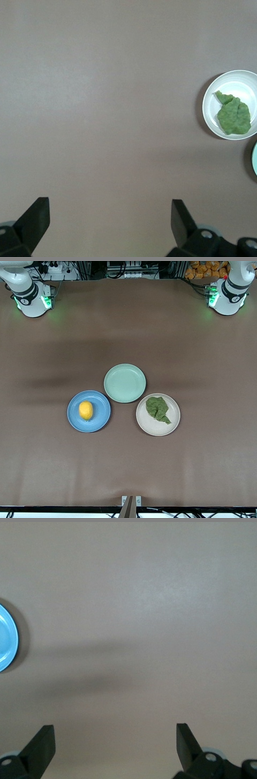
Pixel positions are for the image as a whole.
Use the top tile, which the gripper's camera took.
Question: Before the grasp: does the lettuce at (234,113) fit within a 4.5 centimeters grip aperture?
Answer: No

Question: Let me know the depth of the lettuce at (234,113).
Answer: 587 millimeters

